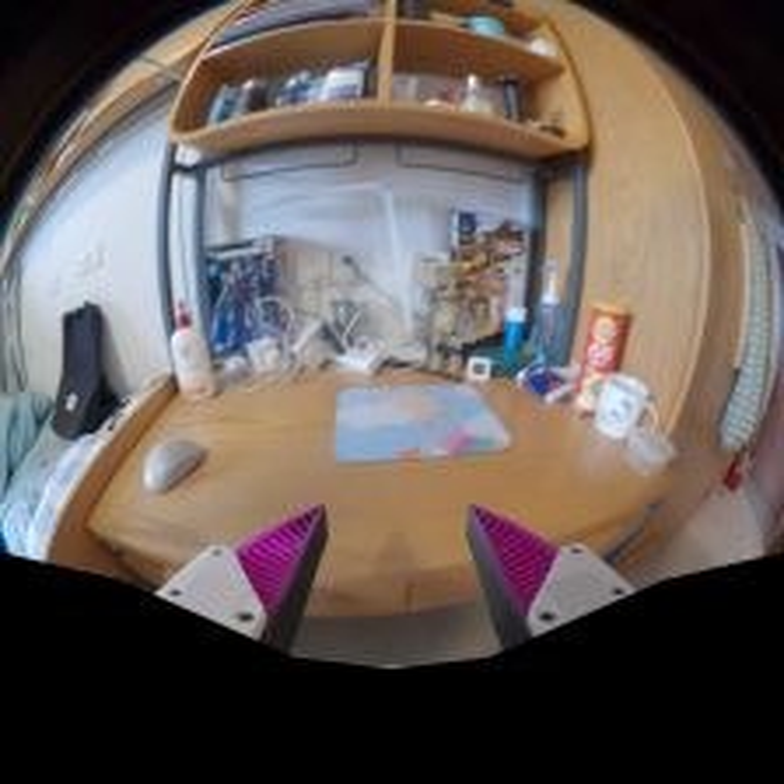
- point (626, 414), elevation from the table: 52 millimeters
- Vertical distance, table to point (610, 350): 133 millimeters
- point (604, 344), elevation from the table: 142 millimeters
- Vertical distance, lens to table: 265 millimeters
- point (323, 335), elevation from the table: 84 millimeters
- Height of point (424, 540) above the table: 0 millimeters
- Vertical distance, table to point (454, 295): 160 millimeters
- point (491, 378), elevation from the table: 0 millimeters
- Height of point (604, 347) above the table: 136 millimeters
